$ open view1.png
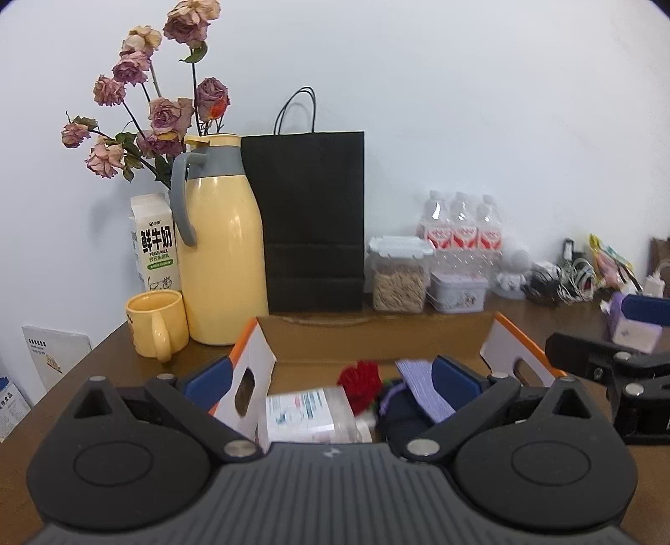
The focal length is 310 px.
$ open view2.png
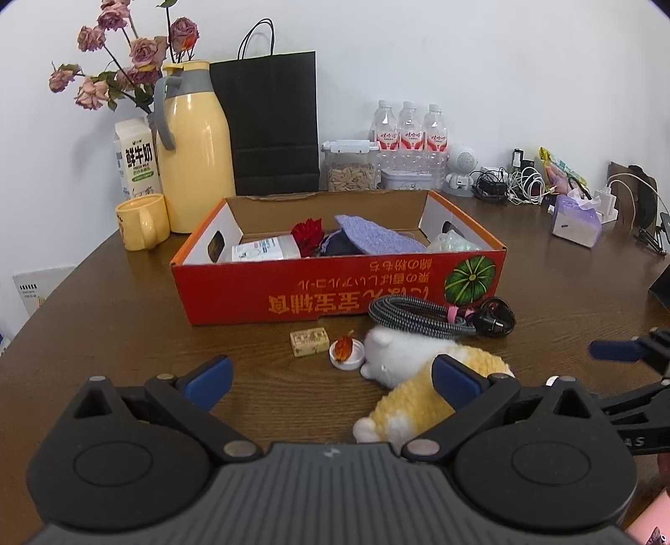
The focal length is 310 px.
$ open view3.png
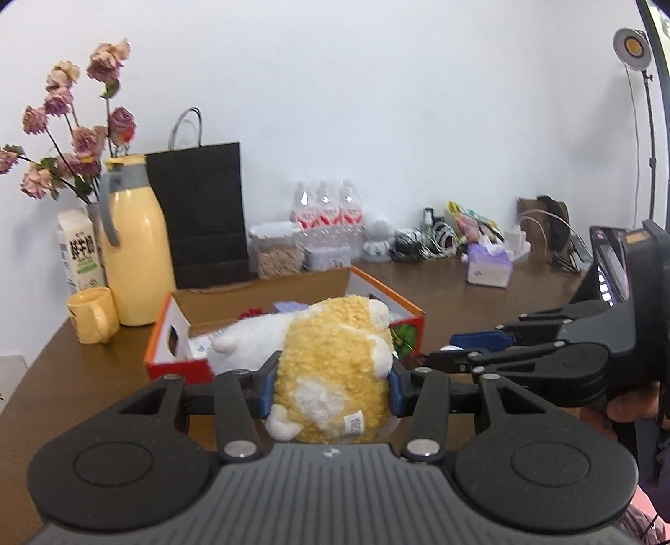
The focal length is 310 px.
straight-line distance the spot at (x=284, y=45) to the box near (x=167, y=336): 0.764 m
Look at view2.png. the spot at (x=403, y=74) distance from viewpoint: 0.631 m
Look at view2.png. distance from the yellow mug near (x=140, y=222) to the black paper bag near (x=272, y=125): 0.325 m
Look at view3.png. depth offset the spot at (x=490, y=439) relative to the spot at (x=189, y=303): -0.428 m
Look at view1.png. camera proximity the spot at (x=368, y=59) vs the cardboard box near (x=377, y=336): the cardboard box near (x=377, y=336)
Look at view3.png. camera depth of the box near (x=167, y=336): 0.376 m
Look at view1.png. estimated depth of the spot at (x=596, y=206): 0.638 m
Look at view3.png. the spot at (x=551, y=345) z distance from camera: 0.163 m
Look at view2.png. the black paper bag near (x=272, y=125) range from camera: 0.578 m
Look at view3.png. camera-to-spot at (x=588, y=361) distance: 0.127 m
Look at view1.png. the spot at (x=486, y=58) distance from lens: 0.536 m
